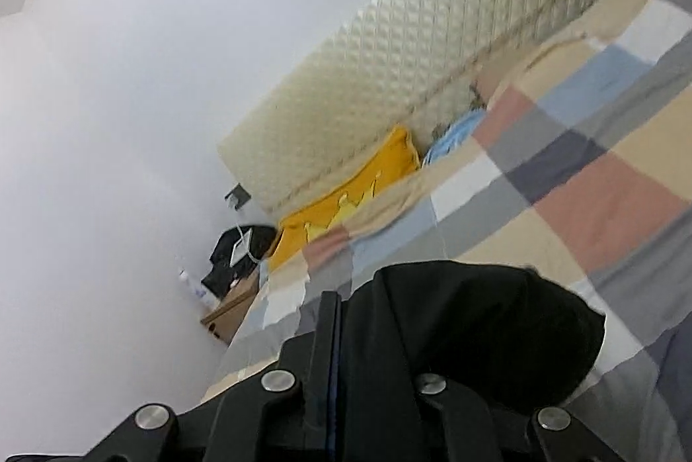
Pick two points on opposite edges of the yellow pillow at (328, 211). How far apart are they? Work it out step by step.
True size ~ 63.3 cm
Edge pixels: (269, 260), (412, 143)
Size in pixels = sqrt((412 - 269)**2 + (260 - 143)**2) = 185 px
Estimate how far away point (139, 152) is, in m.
1.803
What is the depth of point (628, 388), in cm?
29.1
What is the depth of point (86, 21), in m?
1.508
